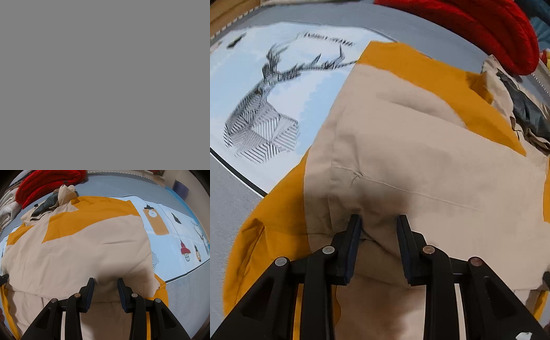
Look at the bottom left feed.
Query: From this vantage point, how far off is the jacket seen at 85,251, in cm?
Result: 12.9
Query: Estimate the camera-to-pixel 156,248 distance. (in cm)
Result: 16.0
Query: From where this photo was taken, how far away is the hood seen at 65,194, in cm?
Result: 15.8
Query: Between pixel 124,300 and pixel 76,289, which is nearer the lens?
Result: pixel 124,300
